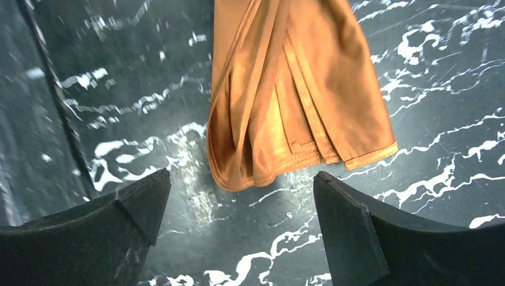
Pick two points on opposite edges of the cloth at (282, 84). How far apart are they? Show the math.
Real size ~ 14.2 cm
Endpoints: (210, 98), (373, 67)
Size in the image = sqrt((373 - 210)**2 + (98 - 67)**2) = 166 px
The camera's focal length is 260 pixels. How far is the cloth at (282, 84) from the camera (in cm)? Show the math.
Distance from the camera = focal length * real size / size in the image = 260 * 14.2 / 166 = 22.2 cm
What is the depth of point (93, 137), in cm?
23.4
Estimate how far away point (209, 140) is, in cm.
22.2
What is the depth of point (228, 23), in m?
0.215
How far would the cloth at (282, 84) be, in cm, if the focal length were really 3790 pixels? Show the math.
Distance from the camera = focal length * real size / size in the image = 3790 * 14.2 / 166 = 324.2 cm
